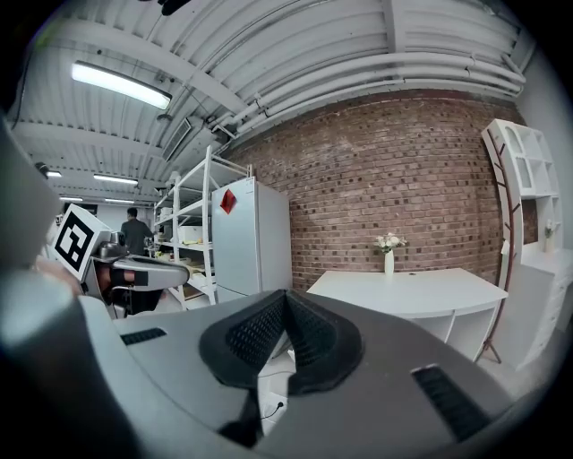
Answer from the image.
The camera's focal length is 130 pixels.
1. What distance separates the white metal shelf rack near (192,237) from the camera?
152.8 cm
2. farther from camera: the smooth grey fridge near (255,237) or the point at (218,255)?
the point at (218,255)
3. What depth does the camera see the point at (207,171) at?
118.3 cm
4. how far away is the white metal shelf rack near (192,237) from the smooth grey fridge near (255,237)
115.2 cm
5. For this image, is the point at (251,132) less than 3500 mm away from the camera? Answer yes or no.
yes
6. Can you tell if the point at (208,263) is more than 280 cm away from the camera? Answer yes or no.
no
